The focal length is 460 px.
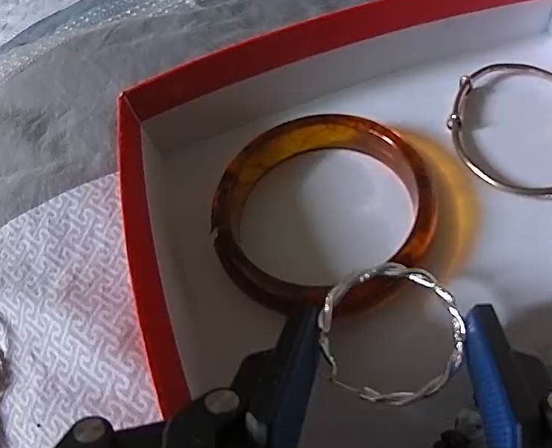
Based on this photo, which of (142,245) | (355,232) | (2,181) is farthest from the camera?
(2,181)

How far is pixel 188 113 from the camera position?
17.1 centimetres

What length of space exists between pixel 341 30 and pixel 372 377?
126 millimetres

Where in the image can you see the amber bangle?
(326,210)

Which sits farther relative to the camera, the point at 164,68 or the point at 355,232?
the point at 164,68

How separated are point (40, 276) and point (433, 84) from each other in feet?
0.590

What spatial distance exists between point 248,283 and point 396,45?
0.114 m

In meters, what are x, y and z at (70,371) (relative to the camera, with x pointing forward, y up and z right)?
(0.139, -0.049, -0.073)

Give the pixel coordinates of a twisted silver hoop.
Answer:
(393, 342)

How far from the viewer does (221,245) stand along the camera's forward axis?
0.469ft

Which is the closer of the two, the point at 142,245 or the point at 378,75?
the point at 142,245

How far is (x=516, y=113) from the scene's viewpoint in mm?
163

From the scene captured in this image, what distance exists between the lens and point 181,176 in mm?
174

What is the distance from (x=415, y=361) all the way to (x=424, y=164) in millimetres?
66

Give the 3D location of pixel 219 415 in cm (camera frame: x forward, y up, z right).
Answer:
(8.0, -3.5, -1.2)

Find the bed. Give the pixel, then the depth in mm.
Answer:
[104,9], 311 mm

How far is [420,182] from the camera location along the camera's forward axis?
0.141 m

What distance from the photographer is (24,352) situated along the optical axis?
0.481 ft

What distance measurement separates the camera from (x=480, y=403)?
0.089 meters

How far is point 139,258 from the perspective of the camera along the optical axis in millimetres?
119
